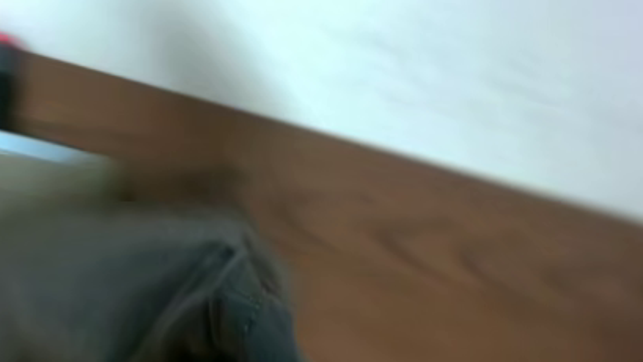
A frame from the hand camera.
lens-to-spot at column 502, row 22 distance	42.3 centimeters.
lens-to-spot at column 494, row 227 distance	59.7 centimeters.
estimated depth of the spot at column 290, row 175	53.5 centimeters.
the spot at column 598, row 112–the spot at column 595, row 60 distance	7.3 centimeters.
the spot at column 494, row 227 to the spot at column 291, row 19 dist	33.1 centimeters.
